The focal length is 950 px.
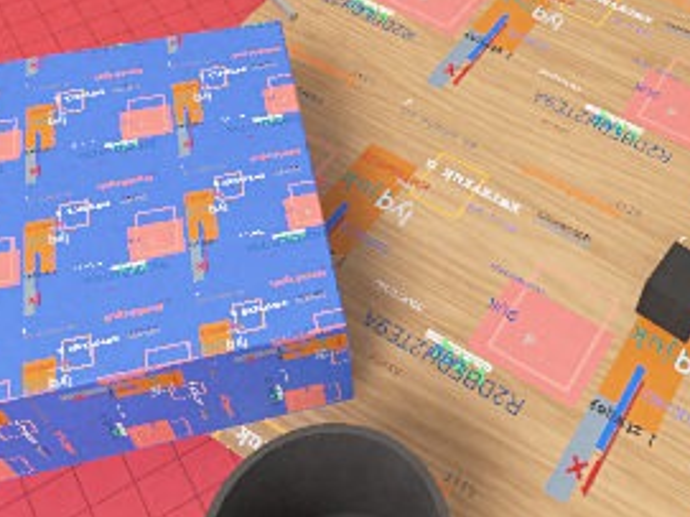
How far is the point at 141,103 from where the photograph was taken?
1.347 feet

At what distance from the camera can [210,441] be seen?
0.401 m

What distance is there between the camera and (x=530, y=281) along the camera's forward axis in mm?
429

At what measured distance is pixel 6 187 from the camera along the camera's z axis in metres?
0.391

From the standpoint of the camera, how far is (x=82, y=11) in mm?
534

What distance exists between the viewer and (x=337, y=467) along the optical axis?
13.26 inches
